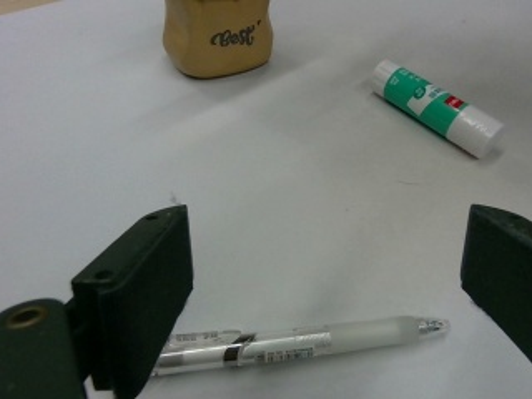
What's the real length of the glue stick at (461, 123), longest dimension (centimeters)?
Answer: 9.6 centimeters
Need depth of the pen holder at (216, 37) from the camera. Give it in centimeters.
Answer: 25.0 centimeters
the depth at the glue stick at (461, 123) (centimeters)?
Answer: 23.0 centimeters
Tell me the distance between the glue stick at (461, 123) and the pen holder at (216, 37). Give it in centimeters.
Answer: 17.4 centimeters
